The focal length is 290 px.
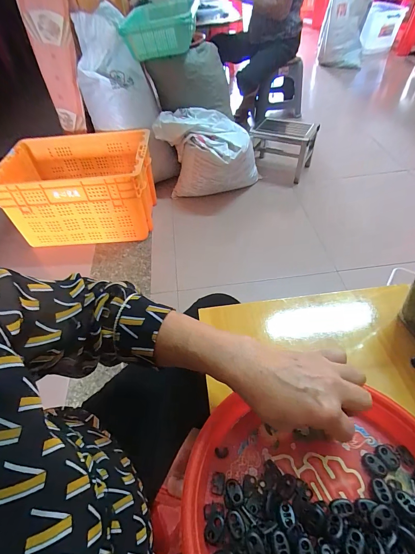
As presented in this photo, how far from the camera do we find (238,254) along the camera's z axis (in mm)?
1551

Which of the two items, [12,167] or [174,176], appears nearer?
[12,167]

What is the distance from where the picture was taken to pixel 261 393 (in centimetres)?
24.2

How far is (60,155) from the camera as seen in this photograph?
1371 mm

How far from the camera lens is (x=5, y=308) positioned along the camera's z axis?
21.8 centimetres

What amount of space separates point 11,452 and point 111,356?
0.15 metres

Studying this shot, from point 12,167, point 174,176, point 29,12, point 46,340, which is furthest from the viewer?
point 174,176

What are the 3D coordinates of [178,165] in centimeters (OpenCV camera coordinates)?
(-15.4, -59.2, 157.8)

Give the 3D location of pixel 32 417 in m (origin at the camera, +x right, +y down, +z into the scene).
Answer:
(-0.113, 0.091, 0.182)

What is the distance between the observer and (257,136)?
160.0 cm

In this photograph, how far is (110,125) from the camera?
1.31 m

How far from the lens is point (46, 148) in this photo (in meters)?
1.34

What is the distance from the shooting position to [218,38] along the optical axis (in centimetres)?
190.1

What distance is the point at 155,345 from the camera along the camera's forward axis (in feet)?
0.93

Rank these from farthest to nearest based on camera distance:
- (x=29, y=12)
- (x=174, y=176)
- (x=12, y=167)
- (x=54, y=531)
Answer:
(x=174, y=176) > (x=12, y=167) > (x=29, y=12) > (x=54, y=531)

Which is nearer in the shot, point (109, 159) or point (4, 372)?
point (4, 372)

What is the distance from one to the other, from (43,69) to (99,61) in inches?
12.47

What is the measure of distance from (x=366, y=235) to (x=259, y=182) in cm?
66.1

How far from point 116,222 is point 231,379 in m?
1.09

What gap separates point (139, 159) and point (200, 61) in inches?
20.70

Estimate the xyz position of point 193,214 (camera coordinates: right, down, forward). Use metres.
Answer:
(-0.073, -0.305, 1.449)

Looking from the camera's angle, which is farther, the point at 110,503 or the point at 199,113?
the point at 199,113

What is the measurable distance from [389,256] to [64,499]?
6.152 feet
